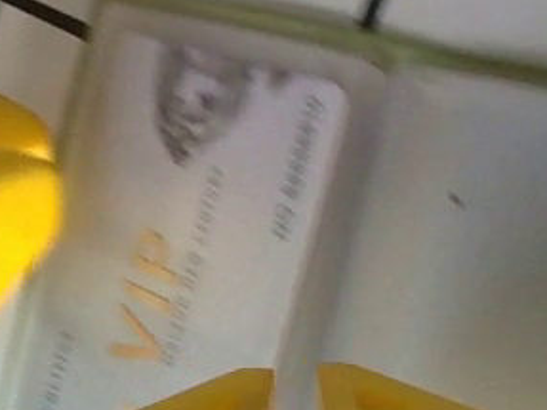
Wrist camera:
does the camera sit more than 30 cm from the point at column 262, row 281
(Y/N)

N

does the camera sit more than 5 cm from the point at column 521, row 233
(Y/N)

Y

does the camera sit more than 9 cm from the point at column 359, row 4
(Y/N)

Y

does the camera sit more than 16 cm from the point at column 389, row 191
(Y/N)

N

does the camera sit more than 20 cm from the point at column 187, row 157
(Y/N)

N

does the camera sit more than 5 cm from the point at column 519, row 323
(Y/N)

Y

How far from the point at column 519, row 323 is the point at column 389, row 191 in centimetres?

About 2.9 cm

